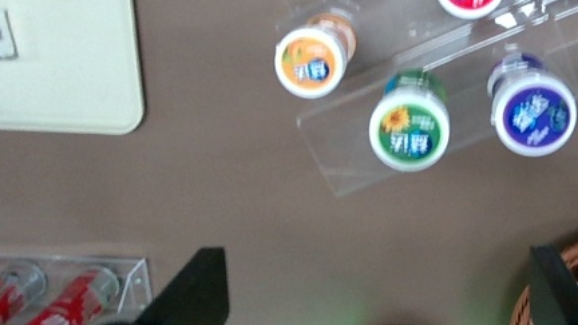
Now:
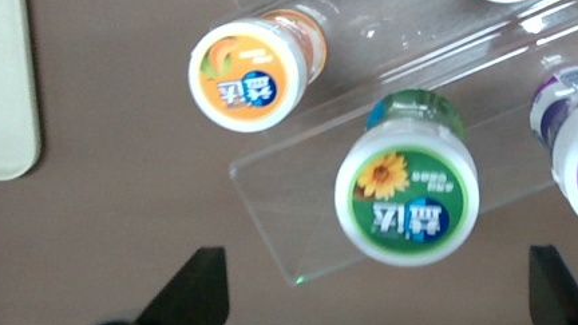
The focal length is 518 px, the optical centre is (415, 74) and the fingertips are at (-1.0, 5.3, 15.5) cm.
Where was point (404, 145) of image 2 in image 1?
[407, 103]
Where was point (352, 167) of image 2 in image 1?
[378, 116]
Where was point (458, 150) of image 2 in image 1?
[439, 105]
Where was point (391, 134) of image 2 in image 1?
[400, 96]
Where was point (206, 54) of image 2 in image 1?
[286, 48]
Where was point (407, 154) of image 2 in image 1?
[409, 108]
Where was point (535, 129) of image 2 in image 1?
[489, 93]
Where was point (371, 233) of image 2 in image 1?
[389, 150]
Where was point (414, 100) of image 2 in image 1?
[414, 76]
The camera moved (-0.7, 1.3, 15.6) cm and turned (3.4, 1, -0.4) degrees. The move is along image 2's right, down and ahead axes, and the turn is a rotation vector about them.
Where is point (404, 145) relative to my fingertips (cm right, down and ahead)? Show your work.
In image 1: (407, 103)
Lens distortion: small, but the shift is too small to rely on once the turn is undone
Depth by eye ≈ 19.0 cm
Right of the camera = (x − centre x) × depth / focal length = (404 − 415) × 19.0 / 518 = -0.4 cm
Down from the camera = (y − centre y) × depth / focal length = (145 − 74) × 19.0 / 518 = 2.6 cm
Offset = (right, down, depth) − fingertips = (-0.4, 2.6, 19.0) − (-1.0, 5.3, 15.5) = (0.6, -2.7, 3.5) cm
Would closing now pinch that exact spot? no
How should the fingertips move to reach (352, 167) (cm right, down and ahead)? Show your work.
In image 1: (378, 116)
Lens distortion: small, but the shift is too small to rely on once the turn is undone
Depth by eye ≈ 19.3 cm
Right of the camera = (x − centre x) × depth / focal length = (352 − 415) × 19.3 / 518 = -2.3 cm
Down from the camera = (y − centre y) × depth / focal length = (167 − 74) × 19.3 / 518 = 3.5 cm
Offset = (right, down, depth) − fingertips = (-2.3, 3.5, 19.3) − (-1.0, 5.3, 15.5) = (-1.3, -1.8, 3.8) cm
Would closing now pinch that exact spot? no
